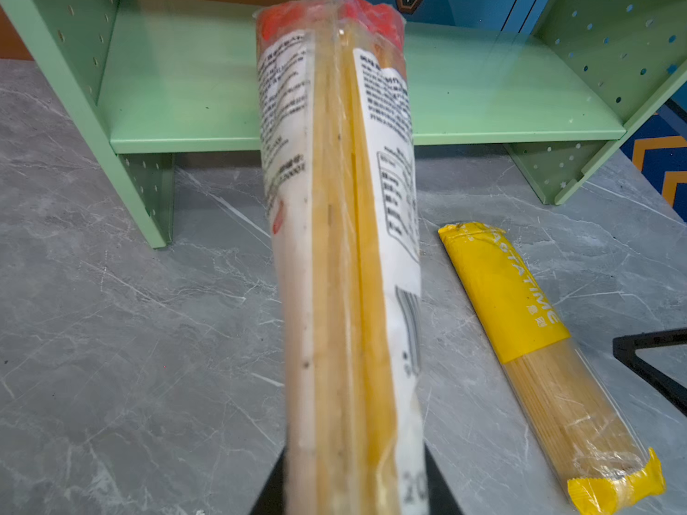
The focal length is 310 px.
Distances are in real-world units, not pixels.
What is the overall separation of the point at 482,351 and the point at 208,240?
29.8 centimetres

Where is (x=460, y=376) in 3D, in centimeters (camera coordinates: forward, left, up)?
(29.0, -11.2, -10.5)

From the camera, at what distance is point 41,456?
0.221 metres

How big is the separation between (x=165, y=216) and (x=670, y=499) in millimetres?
527

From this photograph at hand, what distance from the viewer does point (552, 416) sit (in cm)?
26.2

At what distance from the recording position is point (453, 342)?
12.07 inches

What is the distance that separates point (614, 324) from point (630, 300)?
0.174 feet

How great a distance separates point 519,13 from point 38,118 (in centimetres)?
71.2

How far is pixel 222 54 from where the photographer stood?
0.274m

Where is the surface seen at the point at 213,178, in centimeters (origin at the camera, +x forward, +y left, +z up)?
(36.8, 15.0, 8.5)

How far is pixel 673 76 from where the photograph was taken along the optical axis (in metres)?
0.284

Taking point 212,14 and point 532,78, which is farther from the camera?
point 532,78

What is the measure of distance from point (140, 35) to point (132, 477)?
1.059 ft

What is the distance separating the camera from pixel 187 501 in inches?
8.64

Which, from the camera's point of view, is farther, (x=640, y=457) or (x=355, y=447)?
(x=640, y=457)

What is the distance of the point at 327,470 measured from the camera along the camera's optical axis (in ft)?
0.183

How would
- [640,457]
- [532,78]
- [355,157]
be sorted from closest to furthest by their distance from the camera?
[355,157]
[640,457]
[532,78]

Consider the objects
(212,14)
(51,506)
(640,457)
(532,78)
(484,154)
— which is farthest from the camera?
(484,154)

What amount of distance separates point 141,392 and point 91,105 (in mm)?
192

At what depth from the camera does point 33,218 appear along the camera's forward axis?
12.16 inches

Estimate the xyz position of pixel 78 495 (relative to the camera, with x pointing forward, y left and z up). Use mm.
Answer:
(214, 176, -149)

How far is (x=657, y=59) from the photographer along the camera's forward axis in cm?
30.1

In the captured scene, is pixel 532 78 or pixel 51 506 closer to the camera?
pixel 51 506
